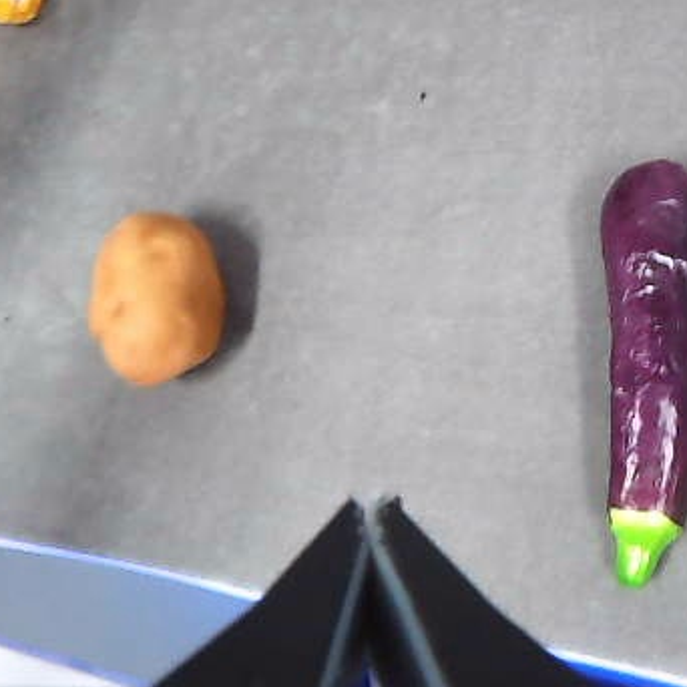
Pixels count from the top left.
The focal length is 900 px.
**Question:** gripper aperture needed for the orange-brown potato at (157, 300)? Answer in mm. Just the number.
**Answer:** 63

